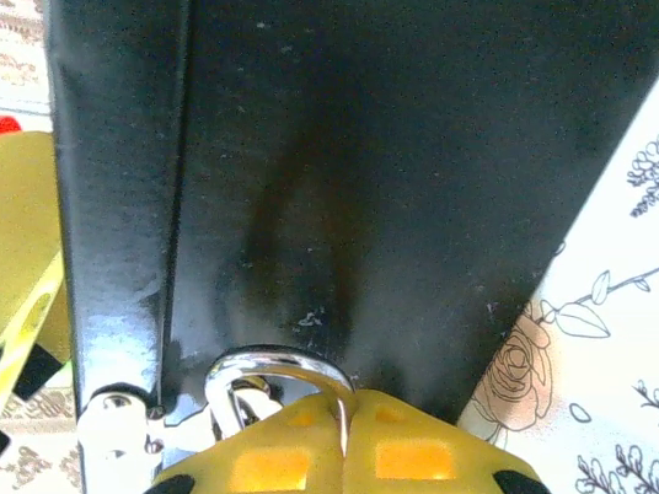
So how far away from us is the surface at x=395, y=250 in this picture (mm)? around 83 millimetres
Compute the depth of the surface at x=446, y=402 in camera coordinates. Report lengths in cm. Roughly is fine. around 12 centimetres
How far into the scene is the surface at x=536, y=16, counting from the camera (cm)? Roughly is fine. around 6 centimetres
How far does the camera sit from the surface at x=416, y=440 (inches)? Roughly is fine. around 3 inches
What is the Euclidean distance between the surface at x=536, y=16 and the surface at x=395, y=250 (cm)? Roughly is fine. around 4 centimetres
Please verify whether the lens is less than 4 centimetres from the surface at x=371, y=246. no
